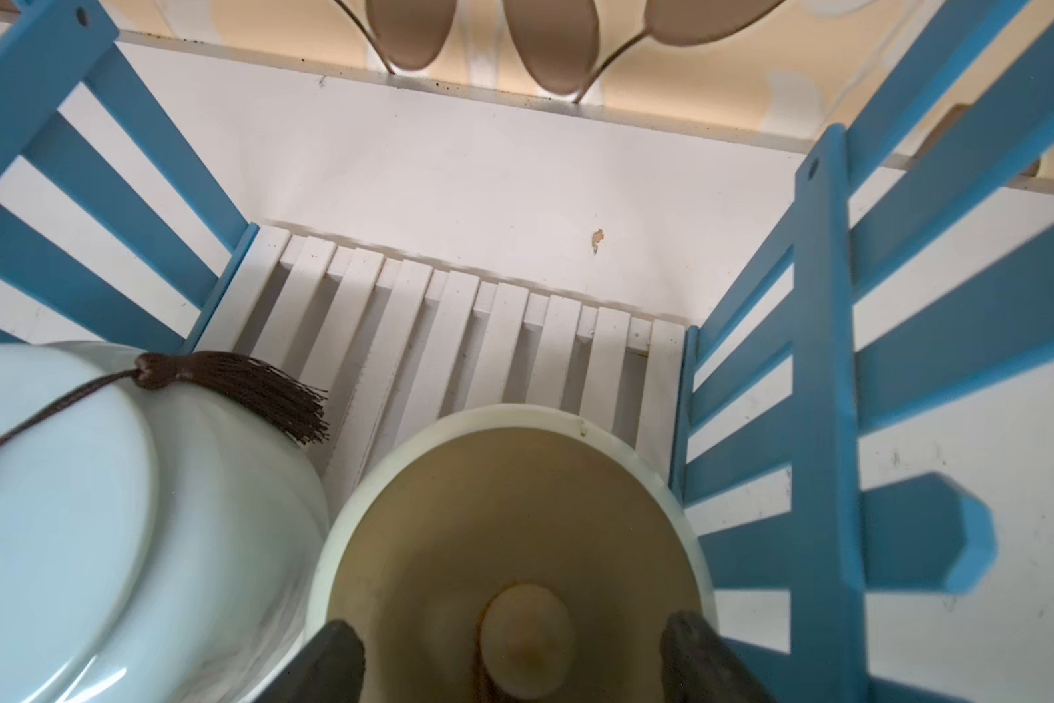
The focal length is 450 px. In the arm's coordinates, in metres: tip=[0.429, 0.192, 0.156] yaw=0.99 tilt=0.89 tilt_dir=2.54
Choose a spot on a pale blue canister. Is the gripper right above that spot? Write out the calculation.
Pale blue canister: at (28, 519)
Where the gripper would land: (501, 624)
Error right in the picture ≈ -0.113 m
Error up in the picture ≈ 0.024 m
Picture right, in the arm's axes = (cos(yaw), sin(yaw)) = (cos(0.99), sin(0.99)) = (0.549, 0.836)
Picture up, in the arm's axes = (-sin(yaw), cos(yaw)) = (-0.836, 0.549)
Move = error right * picture right + error up * picture up = -0.113 * (0.549, 0.836) + 0.024 * (-0.836, 0.549) = (-0.082, -0.081) m
New position = tip + move = (0.429, 0.192) + (-0.082, -0.081) = (0.347, 0.111) m
Length of the move = sqrt((-0.082)^2 + (-0.081)^2) = 0.115 m
Lined up (within 0.02 m)? 0.115 >= 0.02, so no
